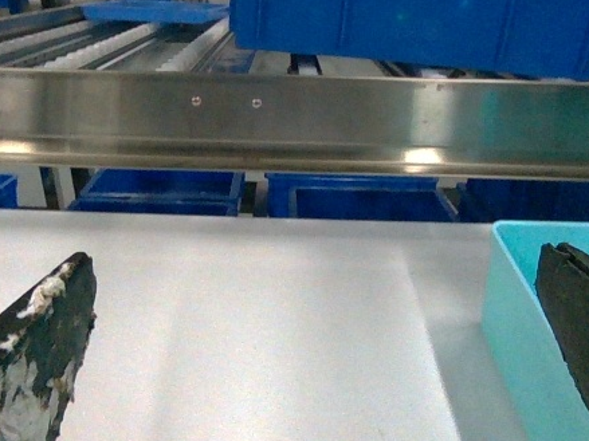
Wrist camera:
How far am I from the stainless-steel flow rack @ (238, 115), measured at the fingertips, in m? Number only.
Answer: 0.404
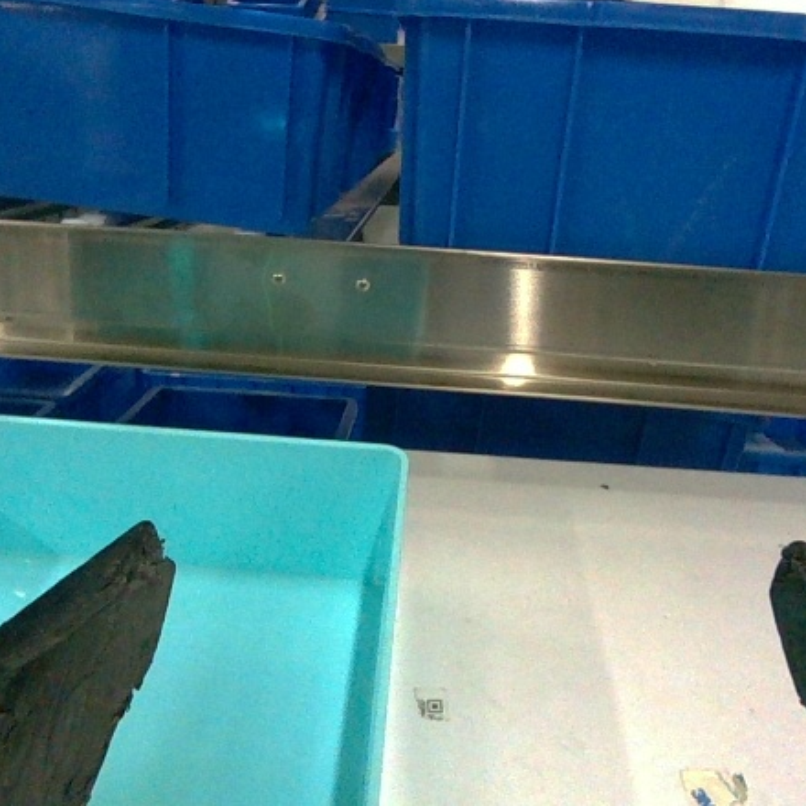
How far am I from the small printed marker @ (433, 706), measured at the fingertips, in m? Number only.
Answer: 0.319
